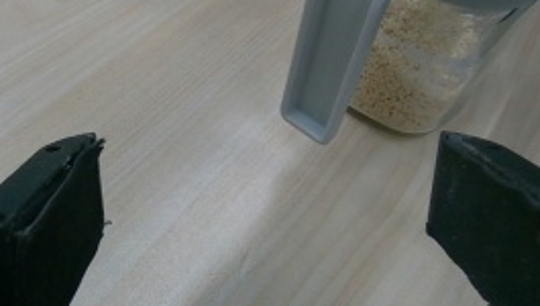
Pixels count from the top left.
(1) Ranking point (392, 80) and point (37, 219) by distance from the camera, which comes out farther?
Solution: Point (392, 80).
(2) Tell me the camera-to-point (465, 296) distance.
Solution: 16.0 centimetres.
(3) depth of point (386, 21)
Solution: 15.7 centimetres.
